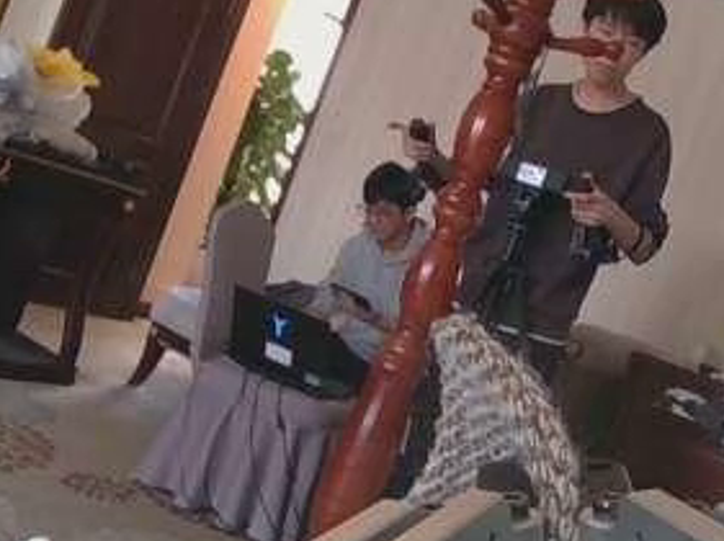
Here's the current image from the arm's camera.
Operator: Camera distance of the spot at 284,191 (meters)?
Robot: 4.98
Operator: is the spot at 109,346 further away than 7 m from cam
Robot: no
Operator: which of the spot at 599,323 and the spot at 635,222 does the camera see from farther away
Robot: spot at 599,323
